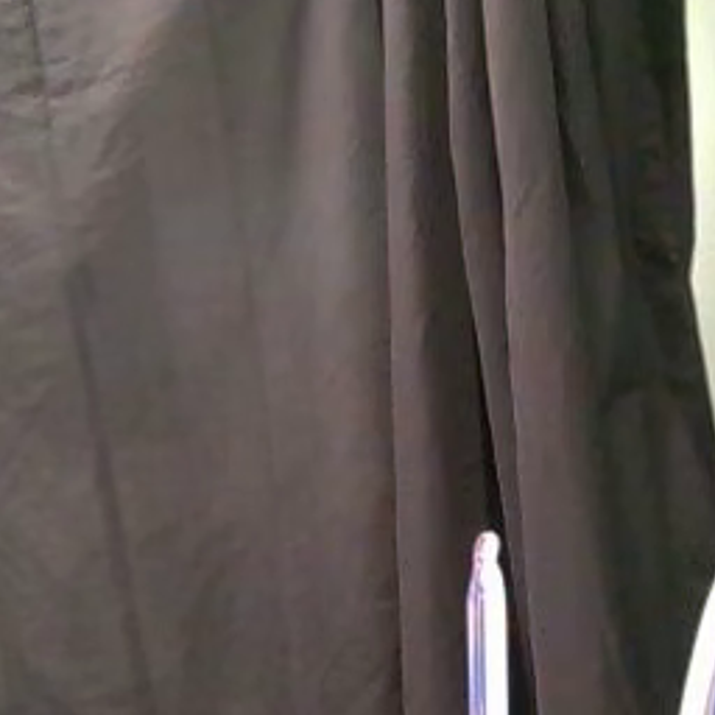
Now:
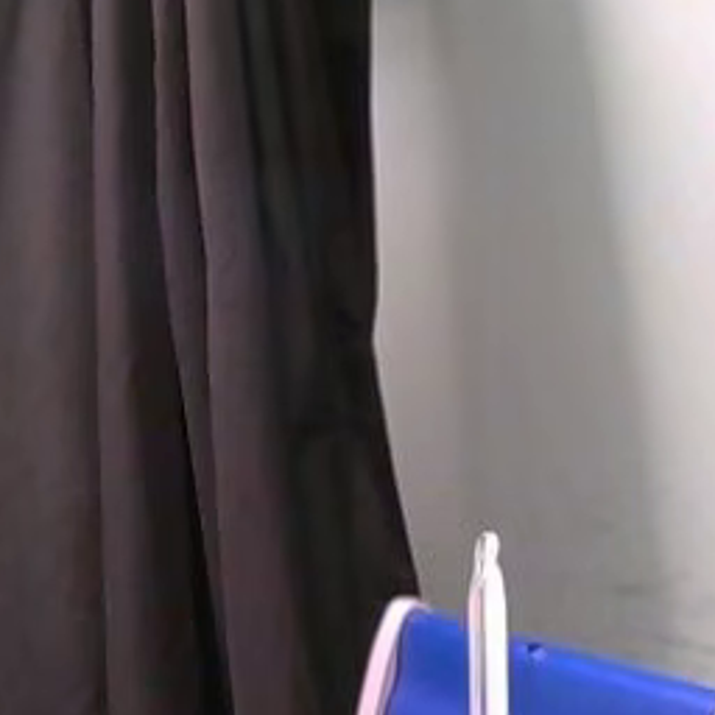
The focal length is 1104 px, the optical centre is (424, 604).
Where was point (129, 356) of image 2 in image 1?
[423, 317]
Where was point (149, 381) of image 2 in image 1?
[443, 343]
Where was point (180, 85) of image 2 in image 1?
[472, 13]
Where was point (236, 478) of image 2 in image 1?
[536, 441]
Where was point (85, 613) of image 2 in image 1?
[380, 594]
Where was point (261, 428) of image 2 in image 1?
[564, 383]
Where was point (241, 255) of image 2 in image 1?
[541, 191]
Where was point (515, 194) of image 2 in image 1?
out of view
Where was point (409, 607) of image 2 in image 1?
out of view
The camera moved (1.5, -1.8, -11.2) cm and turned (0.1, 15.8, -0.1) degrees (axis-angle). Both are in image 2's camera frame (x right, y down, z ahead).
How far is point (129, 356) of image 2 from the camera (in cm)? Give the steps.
In image 1: (423, 317)
Lens distortion: small
Without the rotation = (423, 317) rotated by (-0.1, -15.8, 0.1) degrees = (111, 308)
Disparity in y = 308 - 356 = -48 px
Pixels from centre = 308 - 604 = -296 px
Depth = (focal length · move down - pixels from centre · move ahead) / disparity = (1104 · (-1.8) - (-296) · (-11.2)) / (-48) = (-1987.2 - 3315.2) / (-48) = -5302.4 / (-48) = 110.5 cm
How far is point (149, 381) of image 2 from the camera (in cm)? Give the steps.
In image 1: (443, 343)
Lens distortion: small
Without the rotation = (443, 343) rotated by (-0.1, -15.8, 0.1) degrees = (133, 336)
Disparity in y = 336 - 381 = -45 px
Pixels from centre = 336 - 604 = -268 px
Depth = (focal length · move down - pixels from centre · move ahead) / disparity = (1104 · (-1.8) - (-268) · (-11.2)) / (-45) = (-1987.2 - 3001.6) / (-45) = -4988.8 / (-45) = 110.9 cm
